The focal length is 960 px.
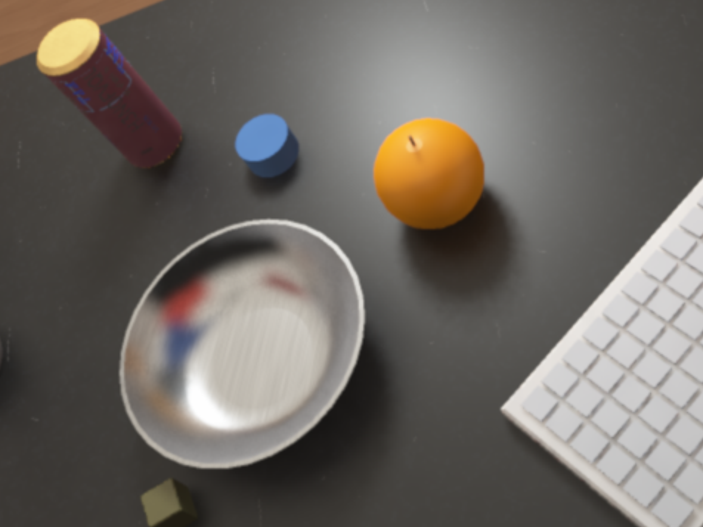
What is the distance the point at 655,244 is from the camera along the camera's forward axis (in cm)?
59.7

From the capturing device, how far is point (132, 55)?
34.60 inches

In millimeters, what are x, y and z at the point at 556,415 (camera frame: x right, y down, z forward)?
(121, 89, 566)

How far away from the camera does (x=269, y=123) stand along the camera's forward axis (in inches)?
29.39

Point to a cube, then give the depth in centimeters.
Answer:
(169, 507), 62.0 centimeters

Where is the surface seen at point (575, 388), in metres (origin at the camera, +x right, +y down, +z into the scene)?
(0.133, 0.074, 0.569)

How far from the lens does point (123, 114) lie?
740 millimetres

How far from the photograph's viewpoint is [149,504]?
62.6 centimetres

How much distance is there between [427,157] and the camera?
0.621 m

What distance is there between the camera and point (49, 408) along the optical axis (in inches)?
28.37

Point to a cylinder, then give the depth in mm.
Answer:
[268,145], 736 mm

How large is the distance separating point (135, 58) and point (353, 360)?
0.421 meters

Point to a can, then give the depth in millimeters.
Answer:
(108, 92), 720 millimeters

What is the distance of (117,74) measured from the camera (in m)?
0.719
